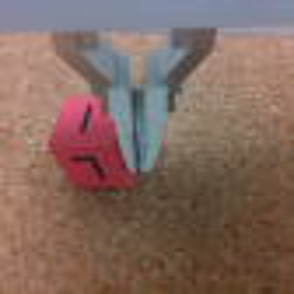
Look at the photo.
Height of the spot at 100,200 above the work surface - 0 millimeters.
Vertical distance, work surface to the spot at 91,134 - 44 millimeters.
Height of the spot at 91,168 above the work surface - 26 millimeters.
